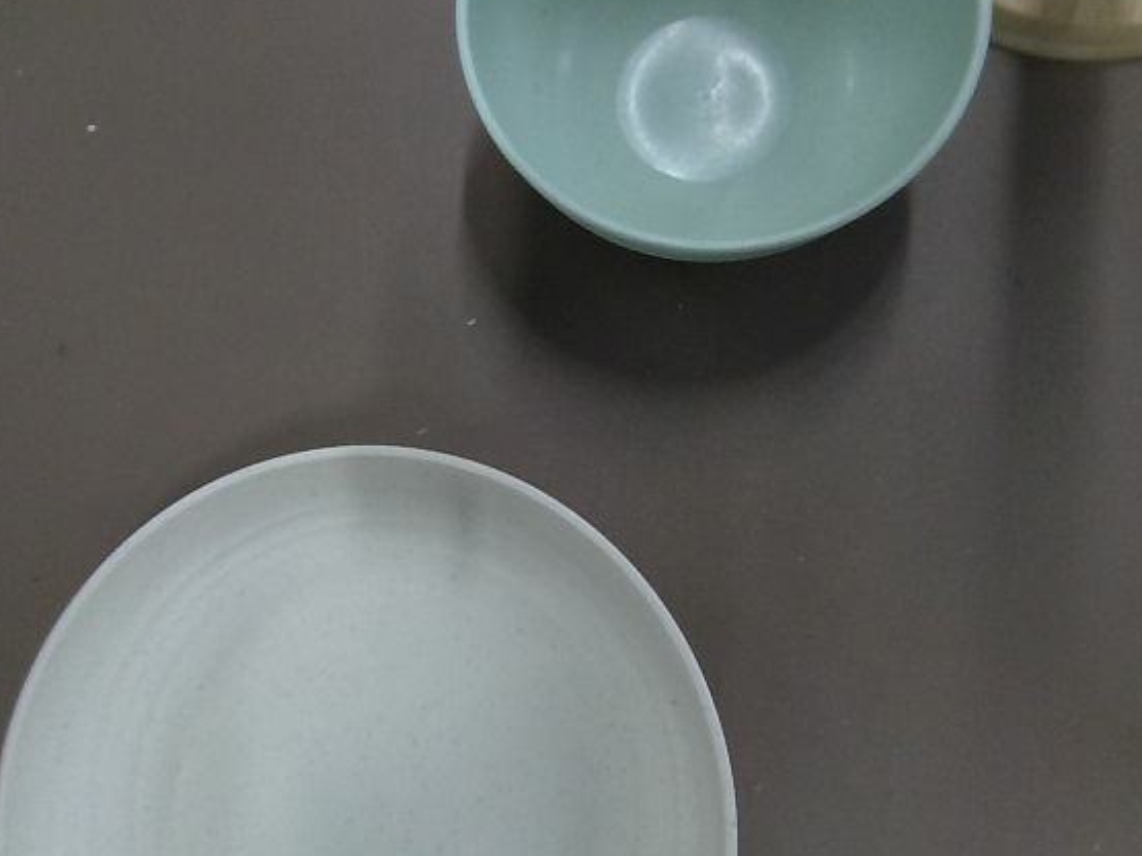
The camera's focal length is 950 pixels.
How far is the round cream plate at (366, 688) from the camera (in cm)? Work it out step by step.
Actual size ≈ 18.4 cm
Edges: (25, 685), (705, 685)
Apparent size = 705 − 25 = 680 px
Depth = focal length × actual size / apparent size = 950 × 18.4 / 680 = 25.7 cm
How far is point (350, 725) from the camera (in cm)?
27.6
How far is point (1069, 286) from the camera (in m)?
0.278
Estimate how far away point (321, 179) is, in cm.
30.3
